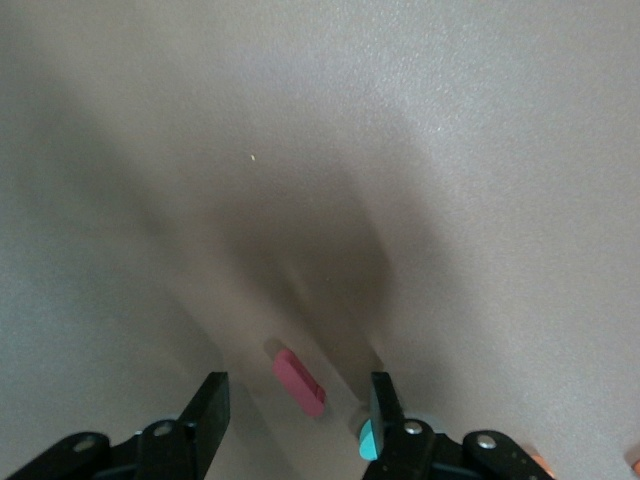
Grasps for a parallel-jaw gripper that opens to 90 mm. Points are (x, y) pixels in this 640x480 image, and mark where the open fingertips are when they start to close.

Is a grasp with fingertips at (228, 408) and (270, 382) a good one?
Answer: No

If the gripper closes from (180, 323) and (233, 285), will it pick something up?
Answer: No

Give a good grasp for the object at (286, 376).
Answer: [[269, 398], [331, 360]]

